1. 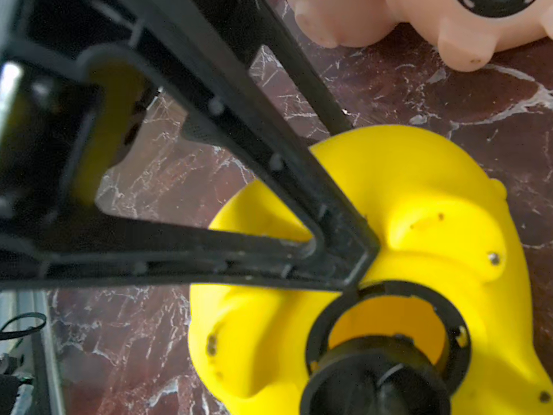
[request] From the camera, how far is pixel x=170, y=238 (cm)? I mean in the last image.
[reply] 9.2 cm.
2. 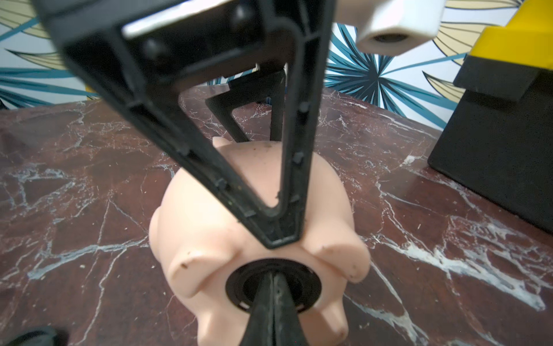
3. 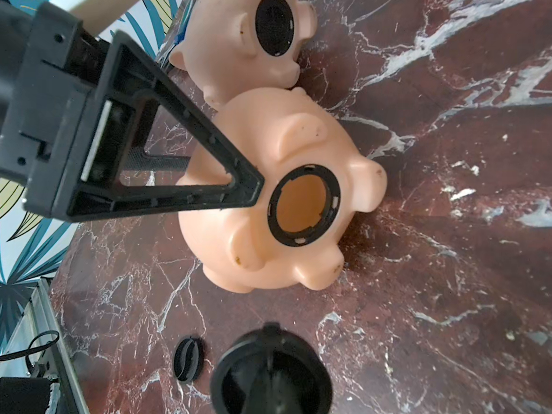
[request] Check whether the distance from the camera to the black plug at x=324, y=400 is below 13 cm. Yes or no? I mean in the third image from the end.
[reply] Yes.
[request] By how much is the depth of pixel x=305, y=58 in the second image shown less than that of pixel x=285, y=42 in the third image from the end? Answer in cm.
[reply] 10.8 cm.
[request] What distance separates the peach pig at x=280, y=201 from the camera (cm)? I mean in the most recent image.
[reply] 16.2 cm.
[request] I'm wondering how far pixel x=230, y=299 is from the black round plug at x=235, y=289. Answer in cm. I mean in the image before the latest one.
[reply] 0.7 cm.
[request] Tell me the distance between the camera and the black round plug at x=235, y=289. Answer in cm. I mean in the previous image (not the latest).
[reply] 8.6 cm.
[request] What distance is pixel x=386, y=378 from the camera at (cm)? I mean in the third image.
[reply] 17.4 cm.
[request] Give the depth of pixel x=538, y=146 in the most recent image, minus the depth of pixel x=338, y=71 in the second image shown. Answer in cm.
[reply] -40.7 cm.
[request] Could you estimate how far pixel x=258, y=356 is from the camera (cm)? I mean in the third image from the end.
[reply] 10.1 cm.
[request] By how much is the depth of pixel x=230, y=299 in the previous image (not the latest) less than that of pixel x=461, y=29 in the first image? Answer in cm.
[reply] 8.1 cm.
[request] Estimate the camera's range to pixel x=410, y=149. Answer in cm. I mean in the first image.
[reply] 10.9 cm.
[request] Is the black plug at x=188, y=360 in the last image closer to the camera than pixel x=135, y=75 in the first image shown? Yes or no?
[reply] No.
